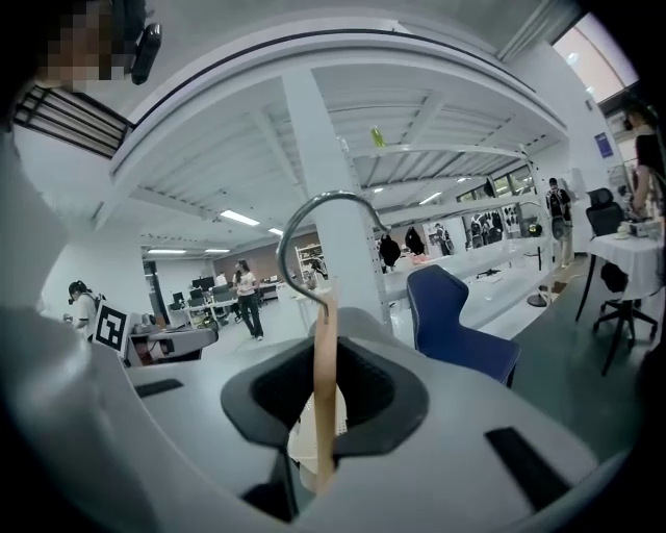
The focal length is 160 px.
The distance from the camera to pixel (413, 154) comes out to 88.2 cm.
Comparing pixel (423, 168) with pixel (360, 134), the object at greater depth is pixel (360, 134).
Looking at pixel (415, 171) and pixel (328, 386), the camera sits closer to pixel (328, 386).
Pixel (240, 337) lies at roughly 309.7 cm from the camera.
Seen from the camera, pixel (269, 124) lies at a depth of 118.2 cm.
Going straight from pixel (328, 386) to pixel (413, 154) covers 126.8 cm.
